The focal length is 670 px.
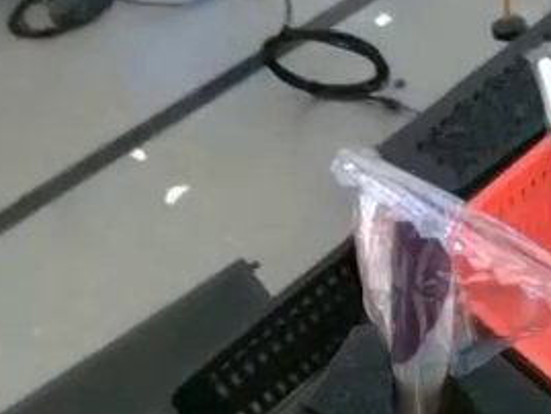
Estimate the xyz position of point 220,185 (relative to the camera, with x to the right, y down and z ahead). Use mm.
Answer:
(-120, -47, 1529)

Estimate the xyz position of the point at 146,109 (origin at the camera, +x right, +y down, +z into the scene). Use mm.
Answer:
(-322, -245, 1749)

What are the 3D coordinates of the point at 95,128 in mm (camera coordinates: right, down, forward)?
(-450, -197, 1752)

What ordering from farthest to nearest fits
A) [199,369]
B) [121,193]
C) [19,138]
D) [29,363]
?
[19,138] → [121,193] → [29,363] → [199,369]

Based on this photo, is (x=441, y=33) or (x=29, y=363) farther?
(x=441, y=33)

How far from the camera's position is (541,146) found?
0.275 metres

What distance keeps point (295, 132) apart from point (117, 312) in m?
0.568

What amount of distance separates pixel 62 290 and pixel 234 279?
0.807 m

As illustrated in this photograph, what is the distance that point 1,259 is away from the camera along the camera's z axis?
5.111 feet

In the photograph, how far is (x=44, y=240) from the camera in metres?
1.555

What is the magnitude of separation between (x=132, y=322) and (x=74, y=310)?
14.0 centimetres

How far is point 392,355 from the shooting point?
91 millimetres

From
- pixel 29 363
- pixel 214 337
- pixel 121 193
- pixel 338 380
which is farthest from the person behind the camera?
pixel 121 193

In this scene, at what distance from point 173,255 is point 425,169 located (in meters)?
0.847

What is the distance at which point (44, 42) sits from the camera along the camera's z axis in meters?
2.033

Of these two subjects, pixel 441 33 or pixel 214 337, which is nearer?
pixel 214 337

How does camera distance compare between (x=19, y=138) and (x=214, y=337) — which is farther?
(x=19, y=138)

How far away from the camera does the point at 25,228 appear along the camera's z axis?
5.237 ft

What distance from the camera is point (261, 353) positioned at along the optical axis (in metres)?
0.270

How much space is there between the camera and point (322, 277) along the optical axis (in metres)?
0.270

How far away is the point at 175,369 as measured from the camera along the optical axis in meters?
0.715

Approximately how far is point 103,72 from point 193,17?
11.68 inches

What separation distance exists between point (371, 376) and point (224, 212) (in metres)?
1.396
